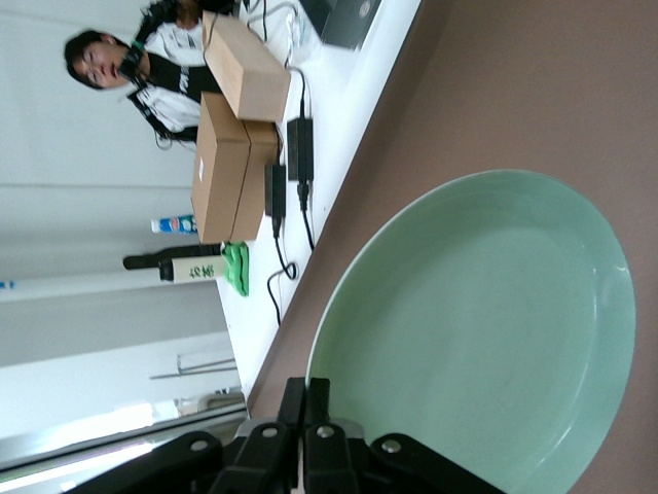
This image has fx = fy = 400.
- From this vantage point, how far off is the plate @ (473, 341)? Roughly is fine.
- About 0.20 meters.
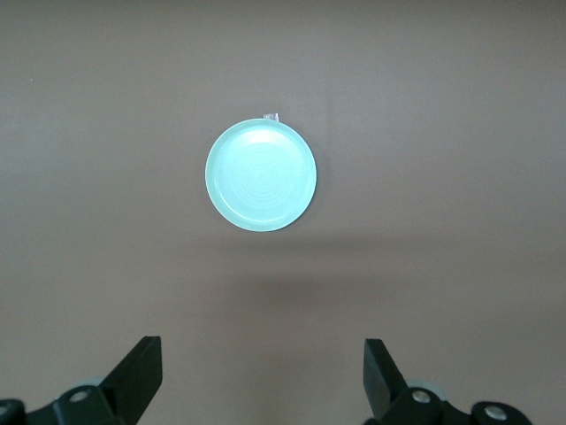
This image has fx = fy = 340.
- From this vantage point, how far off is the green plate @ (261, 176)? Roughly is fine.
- About 0.58 meters.
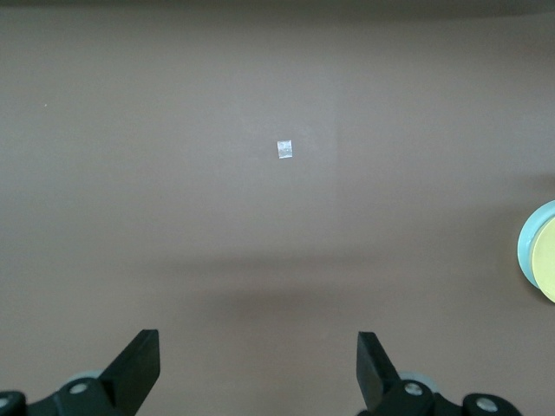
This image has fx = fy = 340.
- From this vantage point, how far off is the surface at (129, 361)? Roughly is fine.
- About 0.12 meters.
